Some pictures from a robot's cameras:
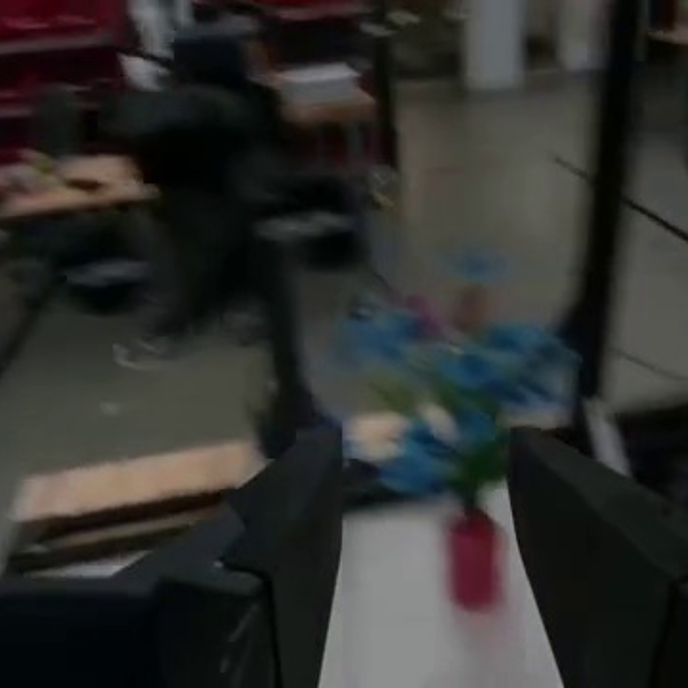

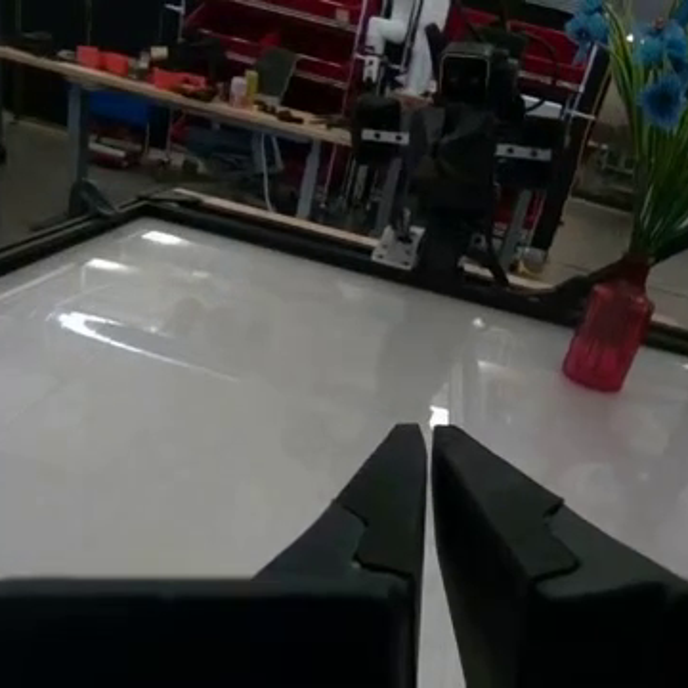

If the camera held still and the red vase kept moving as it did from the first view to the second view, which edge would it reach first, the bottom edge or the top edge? the top edge
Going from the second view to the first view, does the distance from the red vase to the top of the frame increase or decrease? increase
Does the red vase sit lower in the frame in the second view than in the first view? no
